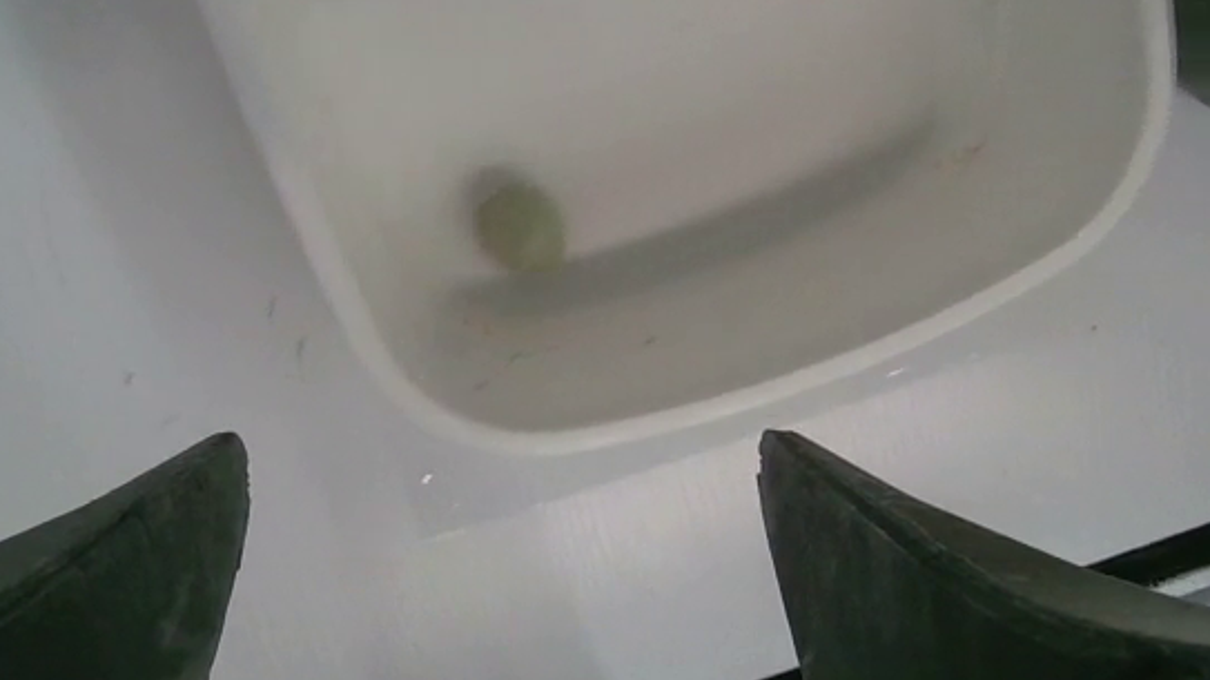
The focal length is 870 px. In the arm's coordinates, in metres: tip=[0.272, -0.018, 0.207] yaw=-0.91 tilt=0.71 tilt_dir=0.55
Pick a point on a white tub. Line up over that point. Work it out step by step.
White tub: at (827, 65)
Where the gripper would land: (462, 312)
Gap right in the picture ≈ 0.144 m
Gap up in the picture ≈ 0.093 m
Picture right, in the arm's axes = (cos(yaw), sin(yaw)) = (cos(-0.91), sin(-0.91)) = (0.614, -0.790)
Picture up, in the arm's axes = (-sin(yaw), cos(yaw)) = (0.790, 0.614)
Move = gap right × picture right + gap up × picture up = 0.144 × (0.614, -0.790) + 0.093 × (0.790, 0.614) = (0.162, -0.057) m
New position = tip + move = (0.272, -0.018) + (0.162, -0.057) = (0.434, -0.075) m
Distance to move = √(0.162² + (-0.057)²) = 0.172 m
Lined up before moving (within 0.02 m)? 0.172 ≥ 0.02, so no
